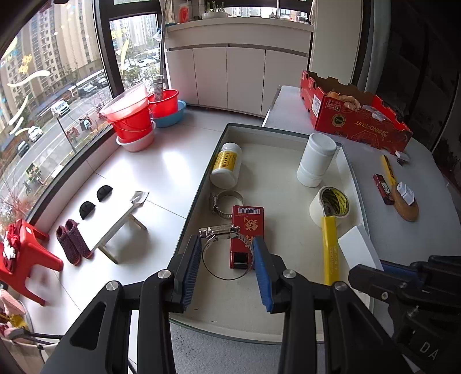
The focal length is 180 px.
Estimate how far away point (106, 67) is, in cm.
80.9
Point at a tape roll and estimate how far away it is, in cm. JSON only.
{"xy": [330, 195], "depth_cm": 20.2}
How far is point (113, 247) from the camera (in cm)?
73.0
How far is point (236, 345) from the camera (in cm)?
12.4
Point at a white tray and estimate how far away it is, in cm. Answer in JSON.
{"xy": [228, 309], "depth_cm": 14.6}
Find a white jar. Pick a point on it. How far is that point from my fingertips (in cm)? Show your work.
Where the fingertips would meet: at (225, 242), depth ≈ 13.1 cm
White jar: at (224, 173), depth ≈ 21.0 cm
Ahead = object depth − fingertip depth = 21.0 − 13.1 = 7.9 cm
Right of the fingertips ≈ -0.1 cm
Down from the fingertips ≈ -6.2 cm
Total distance = √(ahead² + right² + down²) = √(7.9² + (-0.1)² + (-6.2)²) = 10.0 cm
